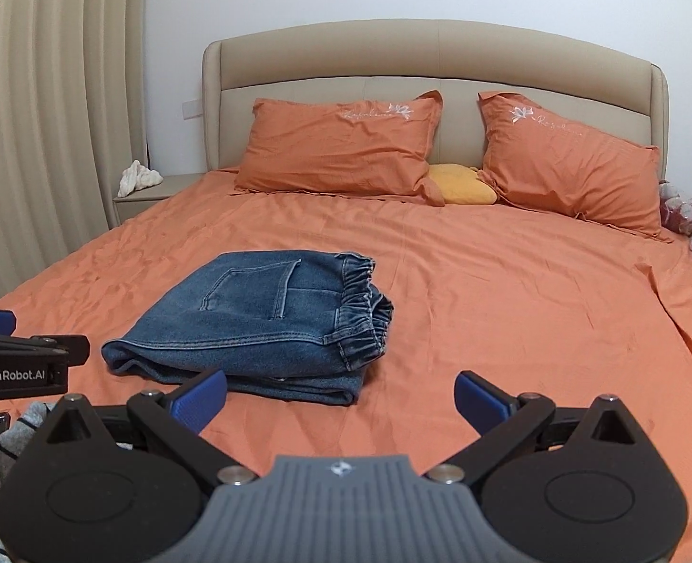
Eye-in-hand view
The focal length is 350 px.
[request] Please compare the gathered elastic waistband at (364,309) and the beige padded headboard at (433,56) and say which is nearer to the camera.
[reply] the gathered elastic waistband
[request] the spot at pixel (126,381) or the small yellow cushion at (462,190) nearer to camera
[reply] the spot at pixel (126,381)
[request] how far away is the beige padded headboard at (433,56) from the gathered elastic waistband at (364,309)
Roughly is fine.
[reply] 1074 mm
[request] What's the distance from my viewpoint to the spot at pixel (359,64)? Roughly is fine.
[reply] 1131 mm
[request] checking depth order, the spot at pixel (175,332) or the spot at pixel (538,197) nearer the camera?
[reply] the spot at pixel (175,332)
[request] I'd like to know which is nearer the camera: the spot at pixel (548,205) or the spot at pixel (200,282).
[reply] the spot at pixel (200,282)
